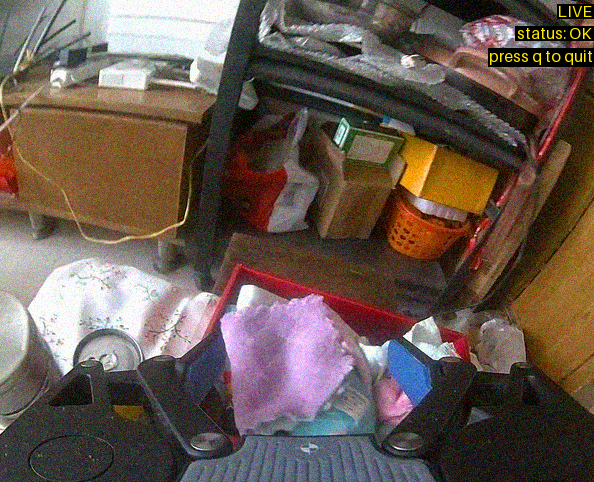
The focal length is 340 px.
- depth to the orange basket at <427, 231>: 28.4 inches.
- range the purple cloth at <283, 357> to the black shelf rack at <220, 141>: 14.8 inches.
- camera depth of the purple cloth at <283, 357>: 10.4 inches.
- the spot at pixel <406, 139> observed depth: 26.3 inches.
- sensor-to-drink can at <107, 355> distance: 7.6 inches.
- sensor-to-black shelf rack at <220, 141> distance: 20.3 inches.
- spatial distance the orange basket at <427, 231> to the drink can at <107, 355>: 26.9 inches.
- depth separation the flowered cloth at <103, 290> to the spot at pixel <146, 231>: 11.0 inches.
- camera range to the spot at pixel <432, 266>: 30.7 inches.
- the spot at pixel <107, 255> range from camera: 27.6 inches.
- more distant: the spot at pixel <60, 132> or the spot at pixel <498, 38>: The spot at pixel <60, 132>.
